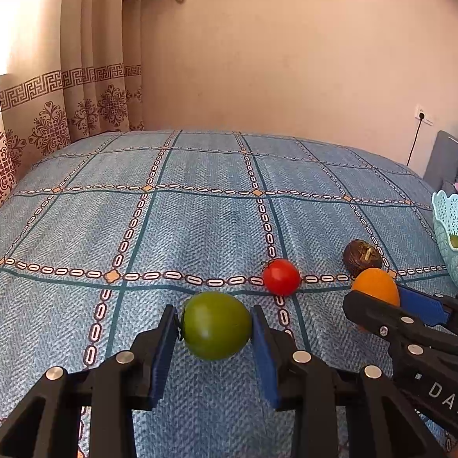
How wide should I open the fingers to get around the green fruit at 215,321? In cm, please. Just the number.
3.3

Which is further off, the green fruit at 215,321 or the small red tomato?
small red tomato

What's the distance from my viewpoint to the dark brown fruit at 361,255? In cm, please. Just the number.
17.6

